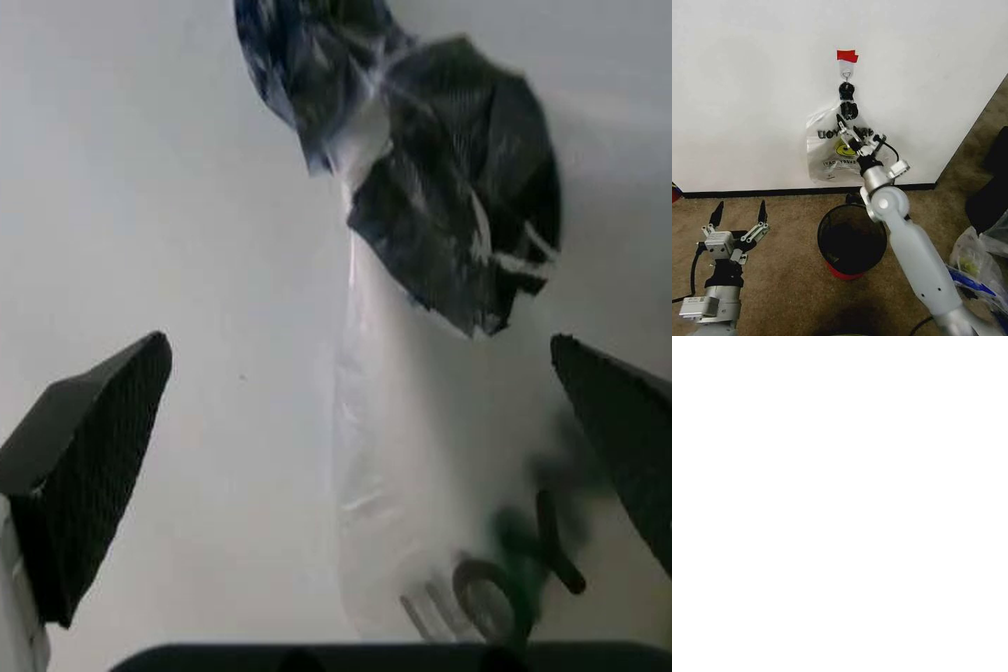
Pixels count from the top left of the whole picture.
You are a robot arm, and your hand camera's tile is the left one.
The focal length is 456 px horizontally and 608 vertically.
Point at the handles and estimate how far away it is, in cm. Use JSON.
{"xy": [456, 169], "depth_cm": 12.0}
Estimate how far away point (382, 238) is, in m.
0.15
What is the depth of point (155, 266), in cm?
24.1
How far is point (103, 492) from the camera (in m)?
0.09
